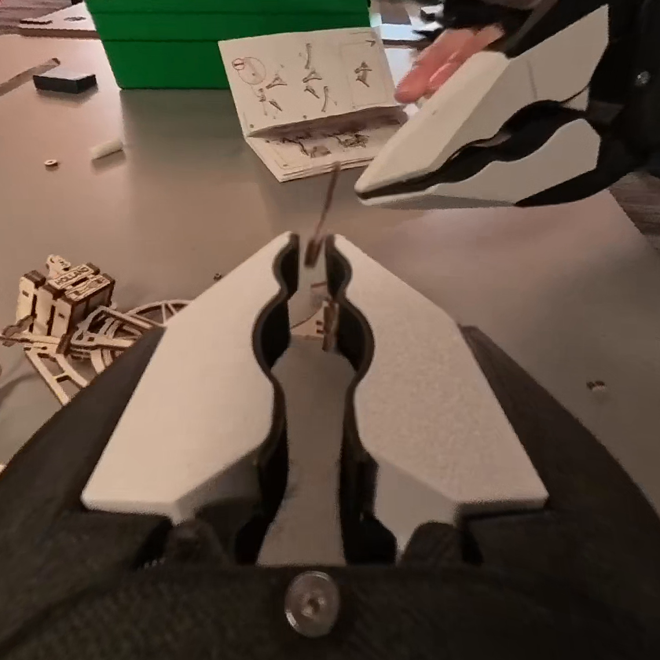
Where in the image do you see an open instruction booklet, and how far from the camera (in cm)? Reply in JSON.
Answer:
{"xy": [316, 103], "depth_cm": 41.5}

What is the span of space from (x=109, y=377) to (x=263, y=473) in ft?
0.114

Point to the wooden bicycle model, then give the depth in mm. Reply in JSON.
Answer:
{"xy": [64, 308], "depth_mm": 193}

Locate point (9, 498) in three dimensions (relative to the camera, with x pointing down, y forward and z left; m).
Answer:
(0.023, 0.066, 0.044)

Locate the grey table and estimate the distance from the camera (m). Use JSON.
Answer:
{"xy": [4, 200], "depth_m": 0.323}

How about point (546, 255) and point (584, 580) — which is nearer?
point (584, 580)

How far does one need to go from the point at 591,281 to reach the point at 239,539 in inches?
9.12

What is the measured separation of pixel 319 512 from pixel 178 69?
0.490 meters

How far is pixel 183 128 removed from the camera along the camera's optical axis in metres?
0.419

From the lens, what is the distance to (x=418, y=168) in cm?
15.8

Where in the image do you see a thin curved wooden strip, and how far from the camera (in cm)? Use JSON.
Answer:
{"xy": [314, 251], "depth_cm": 12.7}

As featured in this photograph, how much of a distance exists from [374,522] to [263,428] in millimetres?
113

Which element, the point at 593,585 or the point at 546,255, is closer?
the point at 593,585

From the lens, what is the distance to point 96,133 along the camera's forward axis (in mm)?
410

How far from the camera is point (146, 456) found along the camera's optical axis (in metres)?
0.071

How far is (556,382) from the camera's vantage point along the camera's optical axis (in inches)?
8.60

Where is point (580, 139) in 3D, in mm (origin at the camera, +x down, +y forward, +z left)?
(-77, 180, -99)

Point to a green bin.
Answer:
[226, 32]

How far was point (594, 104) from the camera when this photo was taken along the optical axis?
185 millimetres

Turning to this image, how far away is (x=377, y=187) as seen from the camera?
16.4 centimetres

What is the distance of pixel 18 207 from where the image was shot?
316mm
